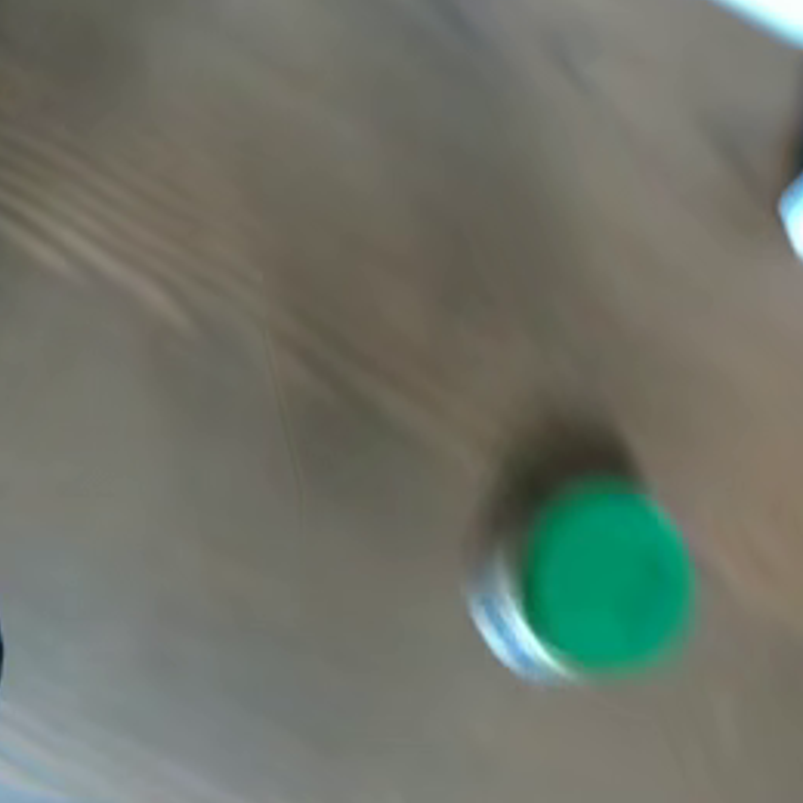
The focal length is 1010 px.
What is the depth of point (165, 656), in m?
0.398
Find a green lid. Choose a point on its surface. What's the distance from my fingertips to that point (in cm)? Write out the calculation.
Where the fingertips would meet: pixel (458, 615), depth ≈ 9.5 cm
Green lid: pixel (606, 572), depth ≈ 37.6 cm
Forward = object depth − fingertip depth = 37.6 − 9.5 = 28.1 cm
Right of the fingertips ≈ 5.3 cm
Down from the fingertips ≈ 8.4 cm
Straight-line distance = √(forward² + right² + down²) = √(28.1² + 5.3² + 8.4²) = 29.8 cm
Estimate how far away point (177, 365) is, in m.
0.443
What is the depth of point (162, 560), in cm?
41.1
